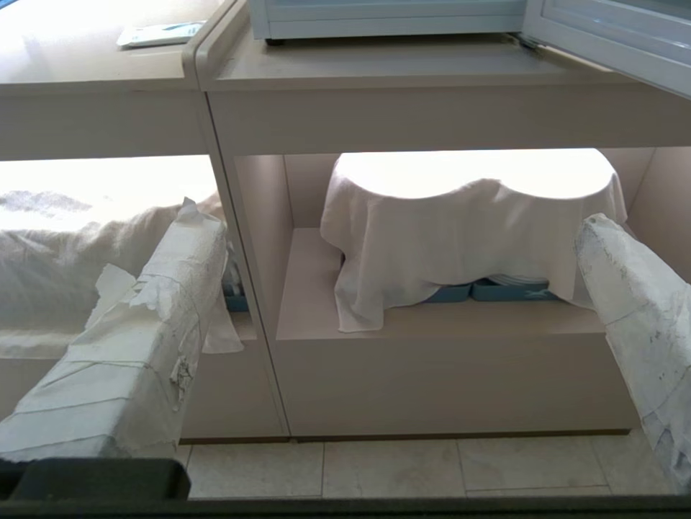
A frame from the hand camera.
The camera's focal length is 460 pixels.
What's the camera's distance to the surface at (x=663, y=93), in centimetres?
Relative to the camera, the surface at (x=663, y=93) sits at a depth of 57 centimetres.
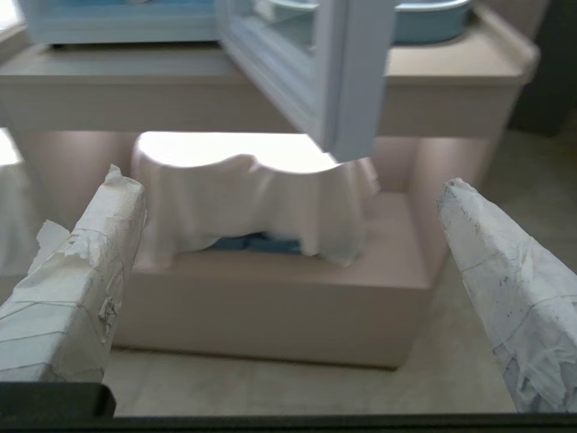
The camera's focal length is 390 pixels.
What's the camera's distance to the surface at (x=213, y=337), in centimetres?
Relative to the camera, the surface at (x=213, y=337) sits at a depth of 113 centimetres.
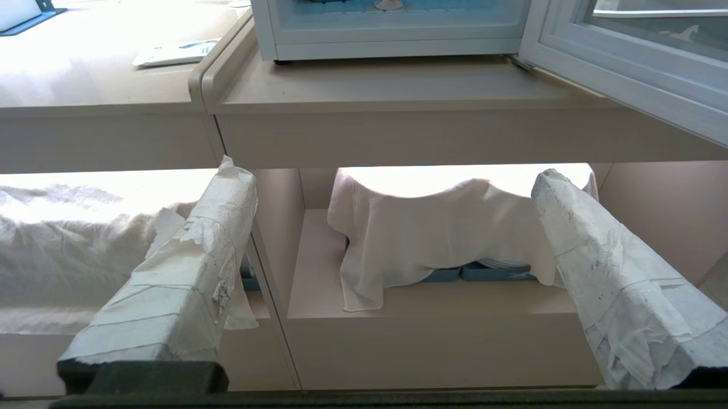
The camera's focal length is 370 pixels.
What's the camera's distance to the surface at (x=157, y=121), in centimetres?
Relative to the camera, the surface at (x=157, y=121) sits at a depth of 48 centimetres.
